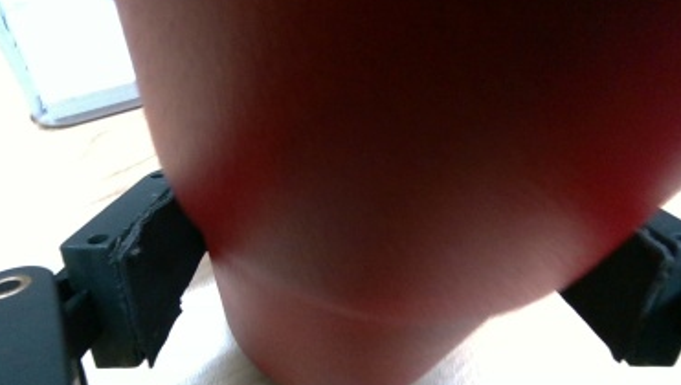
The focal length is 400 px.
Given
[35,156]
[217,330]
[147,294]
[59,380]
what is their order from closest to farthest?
[59,380]
[147,294]
[217,330]
[35,156]

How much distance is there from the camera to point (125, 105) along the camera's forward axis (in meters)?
0.177

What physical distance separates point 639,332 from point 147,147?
0.172 m

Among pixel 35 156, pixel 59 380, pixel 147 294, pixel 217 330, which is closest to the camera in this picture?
pixel 59 380

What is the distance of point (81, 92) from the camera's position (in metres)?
0.173

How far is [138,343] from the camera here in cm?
7.2

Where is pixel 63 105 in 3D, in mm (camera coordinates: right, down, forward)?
(-115, -36, 164)

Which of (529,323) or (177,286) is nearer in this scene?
(177,286)

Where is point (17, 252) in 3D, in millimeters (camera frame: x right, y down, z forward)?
(-106, 20, 130)

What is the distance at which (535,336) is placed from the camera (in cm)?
13.7

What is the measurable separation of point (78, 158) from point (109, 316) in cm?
11.7

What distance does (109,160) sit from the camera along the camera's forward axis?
6.32 inches

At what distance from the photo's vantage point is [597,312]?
0.263 ft

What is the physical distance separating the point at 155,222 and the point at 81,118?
0.127 m

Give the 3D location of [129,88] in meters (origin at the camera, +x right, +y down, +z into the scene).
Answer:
(-0.095, -0.046, 0.177)

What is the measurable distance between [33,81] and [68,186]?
4.5cm

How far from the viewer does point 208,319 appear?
0.124 metres

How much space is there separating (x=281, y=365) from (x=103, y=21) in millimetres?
214

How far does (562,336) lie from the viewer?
0.456 ft

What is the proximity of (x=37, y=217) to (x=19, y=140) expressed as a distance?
1.76 inches

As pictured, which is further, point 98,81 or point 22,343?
point 98,81

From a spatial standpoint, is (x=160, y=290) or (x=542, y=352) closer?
(x=160, y=290)

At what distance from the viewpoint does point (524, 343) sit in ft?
0.443
